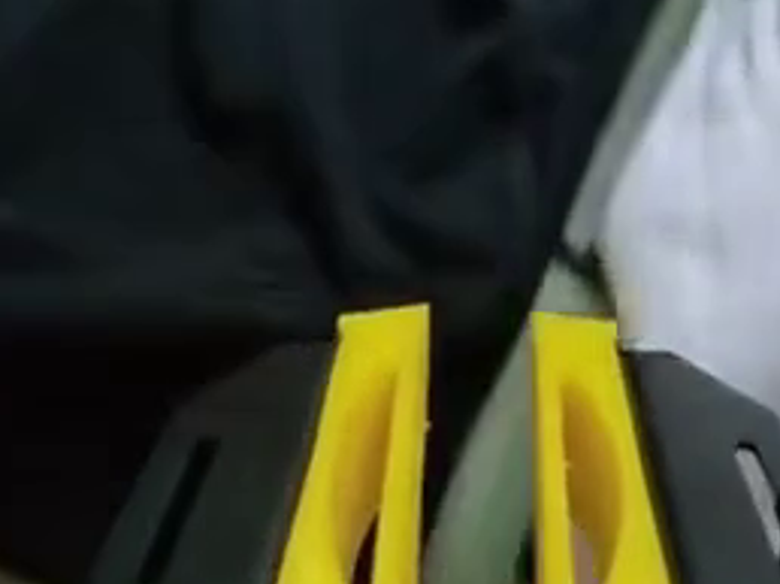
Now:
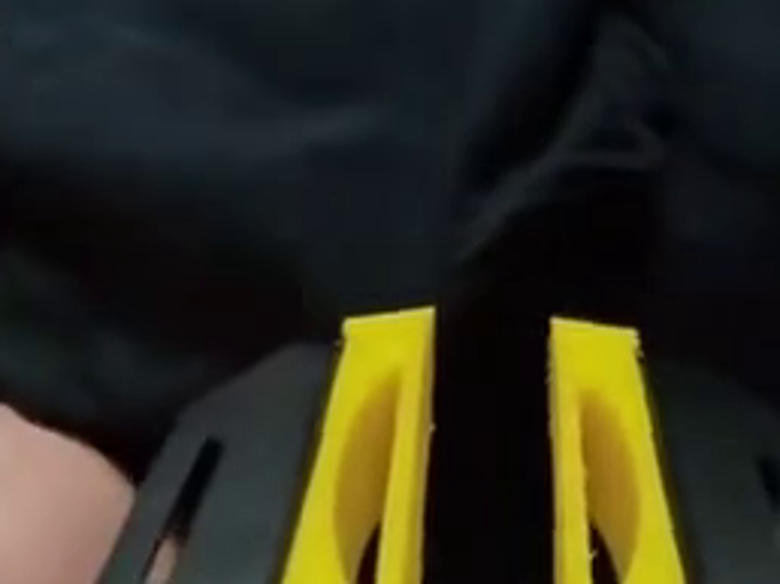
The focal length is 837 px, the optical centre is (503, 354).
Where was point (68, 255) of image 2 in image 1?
out of view
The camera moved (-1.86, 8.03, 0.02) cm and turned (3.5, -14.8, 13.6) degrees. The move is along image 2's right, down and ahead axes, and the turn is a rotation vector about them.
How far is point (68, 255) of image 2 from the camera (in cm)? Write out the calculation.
Same point in image 1: out of view, so can't triangulate
Estimated depth: about 23.3 cm
